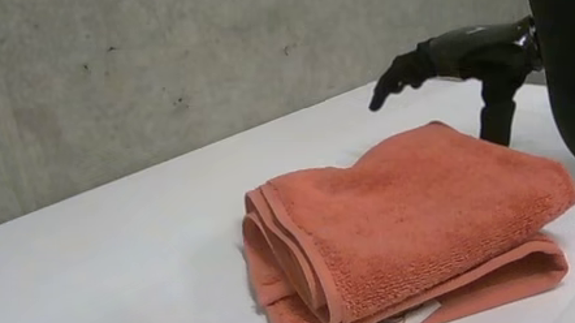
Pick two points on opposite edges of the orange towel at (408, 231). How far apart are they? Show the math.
Real span ≈ 23.8 cm
Opposite edges: (252, 281), (571, 181)
Apparent span = √((571 − 252)² + (281 − 181)²) = 334 px
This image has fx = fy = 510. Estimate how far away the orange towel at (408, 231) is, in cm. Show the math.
Distance = focal length × real span ÷ apparent span = 510 × 23.8 ÷ 334 = 36.3 cm
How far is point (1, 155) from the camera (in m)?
0.579
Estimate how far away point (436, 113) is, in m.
0.725
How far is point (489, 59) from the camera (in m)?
0.420
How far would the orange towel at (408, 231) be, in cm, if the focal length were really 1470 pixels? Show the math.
Distance = focal length × real span ÷ apparent span = 1470 × 23.8 ÷ 334 = 104.7 cm
